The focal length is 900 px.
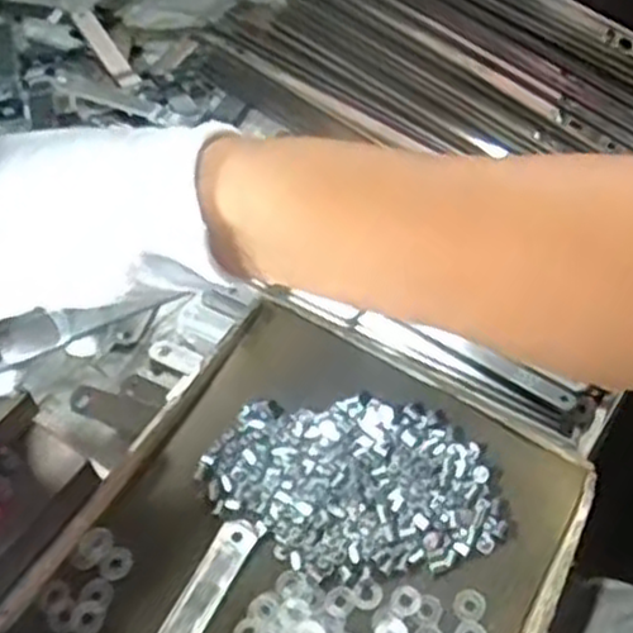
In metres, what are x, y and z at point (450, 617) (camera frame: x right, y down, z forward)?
(0.055, 0.121, 0.368)

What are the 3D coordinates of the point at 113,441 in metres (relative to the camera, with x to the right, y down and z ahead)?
(-0.105, 0.065, 0.497)

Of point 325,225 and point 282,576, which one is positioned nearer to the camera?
point 325,225

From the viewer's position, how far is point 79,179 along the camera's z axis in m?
0.312

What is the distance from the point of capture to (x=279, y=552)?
39.0 centimetres

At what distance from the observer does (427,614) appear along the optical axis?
37.0 centimetres

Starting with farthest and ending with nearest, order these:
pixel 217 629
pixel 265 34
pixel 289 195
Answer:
pixel 265 34
pixel 217 629
pixel 289 195

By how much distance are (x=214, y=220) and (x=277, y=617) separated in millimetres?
176

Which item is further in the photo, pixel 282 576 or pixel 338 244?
pixel 282 576

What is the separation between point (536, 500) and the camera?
0.385 metres

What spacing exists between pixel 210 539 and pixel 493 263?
0.603 feet

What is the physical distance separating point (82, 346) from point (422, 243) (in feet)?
0.443

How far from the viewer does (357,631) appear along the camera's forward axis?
1.214ft

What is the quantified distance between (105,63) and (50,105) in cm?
4.9

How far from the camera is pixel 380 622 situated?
0.371m

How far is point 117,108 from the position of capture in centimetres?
60.1

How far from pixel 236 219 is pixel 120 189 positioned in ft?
0.152

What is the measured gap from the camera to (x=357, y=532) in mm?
388

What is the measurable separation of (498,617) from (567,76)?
378mm

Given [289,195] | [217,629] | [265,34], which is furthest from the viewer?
[265,34]

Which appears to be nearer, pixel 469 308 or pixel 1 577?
pixel 469 308

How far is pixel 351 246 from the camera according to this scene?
11.56 inches

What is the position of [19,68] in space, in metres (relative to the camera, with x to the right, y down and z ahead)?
(-0.208, -0.177, 0.655)
